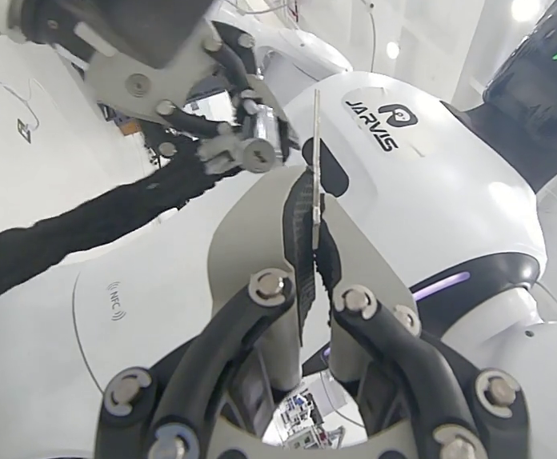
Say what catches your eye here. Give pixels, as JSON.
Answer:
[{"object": "key", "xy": [316, 149]}]

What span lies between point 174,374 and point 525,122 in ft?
1.456

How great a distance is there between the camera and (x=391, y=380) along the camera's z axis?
0.073m

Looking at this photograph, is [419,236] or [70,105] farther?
[70,105]

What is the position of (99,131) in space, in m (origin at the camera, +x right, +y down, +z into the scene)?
(-1.647, -0.905, 3.612)

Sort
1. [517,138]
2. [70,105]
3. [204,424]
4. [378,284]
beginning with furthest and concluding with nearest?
[70,105] → [517,138] → [378,284] → [204,424]

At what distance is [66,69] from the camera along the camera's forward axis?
3344 millimetres

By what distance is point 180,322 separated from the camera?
34.5cm

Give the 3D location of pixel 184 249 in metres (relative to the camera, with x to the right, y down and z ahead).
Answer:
(-0.088, 0.019, 0.372)

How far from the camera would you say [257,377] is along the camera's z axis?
0.083m

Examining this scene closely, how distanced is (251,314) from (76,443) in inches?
13.66

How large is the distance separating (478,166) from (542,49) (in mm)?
183

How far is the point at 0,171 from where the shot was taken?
1845mm

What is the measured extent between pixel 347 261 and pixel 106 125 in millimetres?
4334

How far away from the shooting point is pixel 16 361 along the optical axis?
0.358m

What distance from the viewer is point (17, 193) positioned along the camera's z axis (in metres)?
1.915

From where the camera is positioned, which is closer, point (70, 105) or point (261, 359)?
point (261, 359)

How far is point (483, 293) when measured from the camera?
30.4 cm
